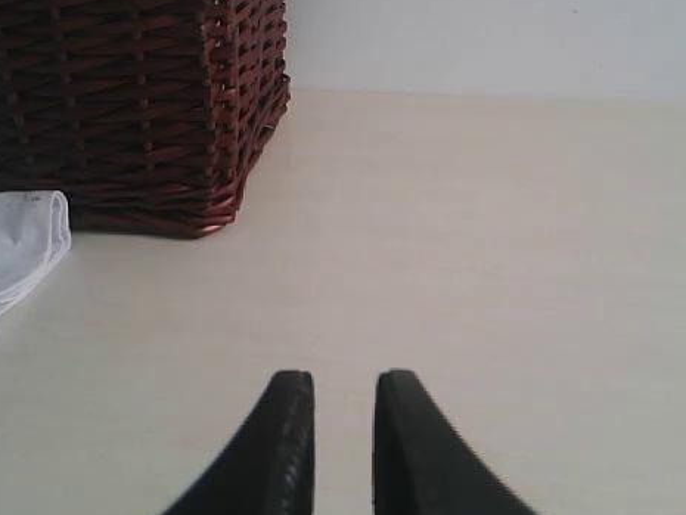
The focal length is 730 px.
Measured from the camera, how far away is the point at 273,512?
7.7 centimetres

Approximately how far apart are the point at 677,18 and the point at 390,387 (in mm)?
589

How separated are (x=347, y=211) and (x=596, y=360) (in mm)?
192

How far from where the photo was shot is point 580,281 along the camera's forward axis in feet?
1.427

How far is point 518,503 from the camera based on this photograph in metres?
0.081

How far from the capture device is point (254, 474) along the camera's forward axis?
85 mm

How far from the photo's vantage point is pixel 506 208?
50.0 cm

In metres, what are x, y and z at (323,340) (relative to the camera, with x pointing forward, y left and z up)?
(0.394, 0.010, -0.044)

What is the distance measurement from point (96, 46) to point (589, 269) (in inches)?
12.50

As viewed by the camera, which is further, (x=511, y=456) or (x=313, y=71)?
(x=313, y=71)

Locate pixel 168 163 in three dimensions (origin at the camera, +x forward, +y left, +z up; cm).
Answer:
(45.2, 10.9, 5.9)

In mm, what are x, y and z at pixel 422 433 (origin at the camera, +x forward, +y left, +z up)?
(95, -10, -22)

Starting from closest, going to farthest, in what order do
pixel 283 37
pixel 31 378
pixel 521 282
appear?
pixel 31 378 < pixel 521 282 < pixel 283 37

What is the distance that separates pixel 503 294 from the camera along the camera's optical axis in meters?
0.425

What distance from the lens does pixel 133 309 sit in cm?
41.0

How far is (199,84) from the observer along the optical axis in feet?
1.391

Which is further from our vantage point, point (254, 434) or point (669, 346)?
point (669, 346)

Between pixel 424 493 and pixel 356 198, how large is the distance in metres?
0.435

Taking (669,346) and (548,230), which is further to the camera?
(548,230)

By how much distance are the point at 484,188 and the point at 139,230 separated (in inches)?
9.56

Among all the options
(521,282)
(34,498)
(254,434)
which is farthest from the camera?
(521,282)

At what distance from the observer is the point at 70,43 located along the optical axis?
0.408 m

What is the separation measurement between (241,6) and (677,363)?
32.0 centimetres
